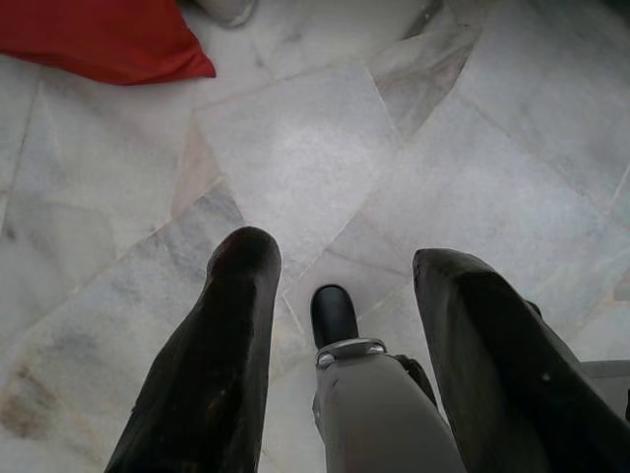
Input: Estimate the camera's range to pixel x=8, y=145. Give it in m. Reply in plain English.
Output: Measured from the camera, pixel x=8, y=145 is 0.670 metres away.
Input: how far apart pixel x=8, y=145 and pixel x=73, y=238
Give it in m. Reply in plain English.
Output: Straight-line distance, pixel x=8, y=145 to pixel x=73, y=238: 0.196 metres.
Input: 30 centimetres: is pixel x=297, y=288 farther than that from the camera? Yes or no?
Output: Yes
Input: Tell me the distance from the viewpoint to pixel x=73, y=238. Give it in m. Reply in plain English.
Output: In camera coordinates, pixel x=73, y=238 has a depth of 0.662 metres.
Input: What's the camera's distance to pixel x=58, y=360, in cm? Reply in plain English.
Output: Looking through the camera, pixel x=58, y=360 is about 65.8 centimetres away.
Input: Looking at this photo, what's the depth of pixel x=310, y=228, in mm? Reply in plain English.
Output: Along the camera's viewing axis, pixel x=310, y=228 is 656 millimetres out.
